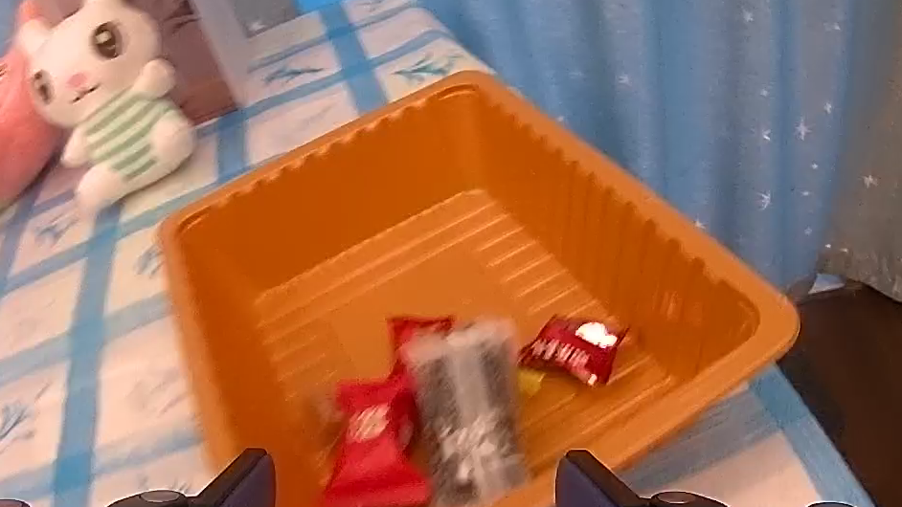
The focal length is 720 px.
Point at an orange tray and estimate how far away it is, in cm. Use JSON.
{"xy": [457, 199], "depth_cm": 44.1}
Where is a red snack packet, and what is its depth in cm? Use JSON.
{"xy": [574, 346], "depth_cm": 31.6}
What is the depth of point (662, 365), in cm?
31.0
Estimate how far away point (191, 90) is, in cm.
59.6
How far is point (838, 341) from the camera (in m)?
1.131
